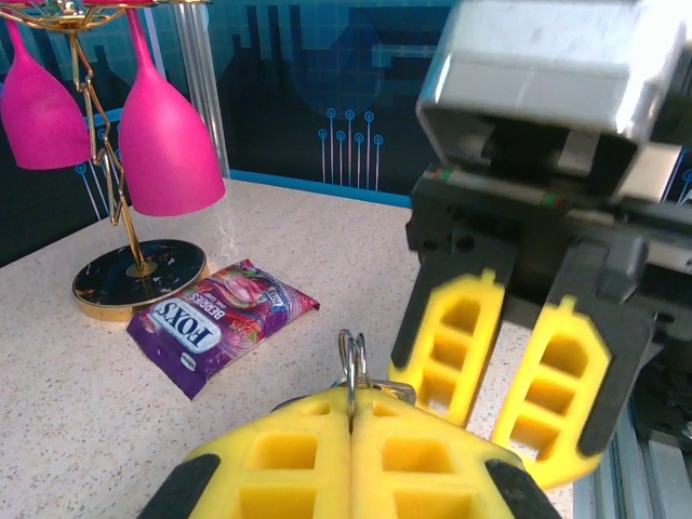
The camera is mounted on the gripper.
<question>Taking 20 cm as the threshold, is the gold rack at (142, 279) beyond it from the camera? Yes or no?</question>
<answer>yes</answer>
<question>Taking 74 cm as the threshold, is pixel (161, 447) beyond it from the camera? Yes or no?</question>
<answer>no</answer>
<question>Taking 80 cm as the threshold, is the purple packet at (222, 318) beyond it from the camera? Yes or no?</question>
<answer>no</answer>
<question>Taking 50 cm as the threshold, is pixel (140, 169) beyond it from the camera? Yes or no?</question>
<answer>no</answer>
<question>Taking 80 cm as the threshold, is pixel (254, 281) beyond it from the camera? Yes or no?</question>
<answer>no</answer>
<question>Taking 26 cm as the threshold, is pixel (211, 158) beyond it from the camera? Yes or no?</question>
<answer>yes</answer>
